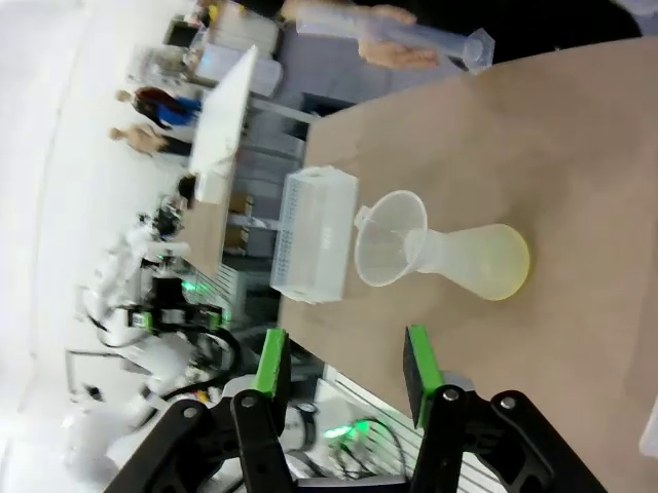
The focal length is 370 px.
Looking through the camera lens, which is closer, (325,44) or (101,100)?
(325,44)

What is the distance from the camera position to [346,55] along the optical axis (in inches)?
97.60

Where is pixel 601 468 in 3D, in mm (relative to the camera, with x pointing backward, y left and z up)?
(-301, -320, -254)

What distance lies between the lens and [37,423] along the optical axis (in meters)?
2.846

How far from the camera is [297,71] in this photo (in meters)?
3.158

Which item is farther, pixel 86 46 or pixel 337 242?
pixel 86 46

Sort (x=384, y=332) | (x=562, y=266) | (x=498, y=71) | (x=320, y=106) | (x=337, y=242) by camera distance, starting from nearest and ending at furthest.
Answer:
(x=562, y=266) → (x=498, y=71) → (x=384, y=332) → (x=337, y=242) → (x=320, y=106)

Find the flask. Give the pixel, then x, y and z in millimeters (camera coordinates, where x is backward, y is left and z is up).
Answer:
(478, 262), at (-398, -166, -9)

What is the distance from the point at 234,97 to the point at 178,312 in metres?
1.534

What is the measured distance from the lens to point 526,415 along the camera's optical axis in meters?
0.087

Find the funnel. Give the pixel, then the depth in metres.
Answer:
(391, 252), 0.402 metres

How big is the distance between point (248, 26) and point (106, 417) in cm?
374.9

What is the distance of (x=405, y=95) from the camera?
680 millimetres

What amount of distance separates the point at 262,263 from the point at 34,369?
13.347 ft

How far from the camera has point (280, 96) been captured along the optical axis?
11.224 feet

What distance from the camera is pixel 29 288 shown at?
11.777ft

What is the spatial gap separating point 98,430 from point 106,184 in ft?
14.332

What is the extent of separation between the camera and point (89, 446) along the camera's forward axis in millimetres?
543

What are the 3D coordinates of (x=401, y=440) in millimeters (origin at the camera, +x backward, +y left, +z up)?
(-755, -157, -417)
